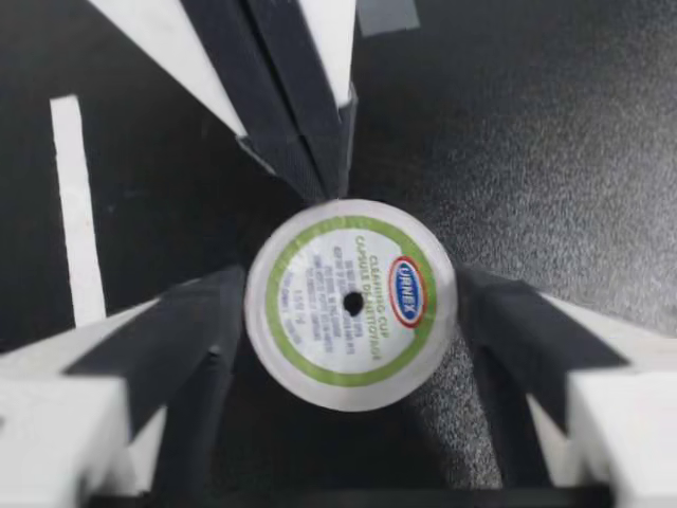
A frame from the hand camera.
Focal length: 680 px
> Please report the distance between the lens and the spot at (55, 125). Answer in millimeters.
205 mm
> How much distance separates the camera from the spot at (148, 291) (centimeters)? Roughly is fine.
20 cm
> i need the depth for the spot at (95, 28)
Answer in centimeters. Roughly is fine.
21 cm
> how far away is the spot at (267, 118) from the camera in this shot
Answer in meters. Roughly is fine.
0.14 m
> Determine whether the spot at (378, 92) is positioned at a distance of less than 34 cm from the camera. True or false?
True
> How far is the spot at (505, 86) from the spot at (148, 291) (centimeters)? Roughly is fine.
12 cm
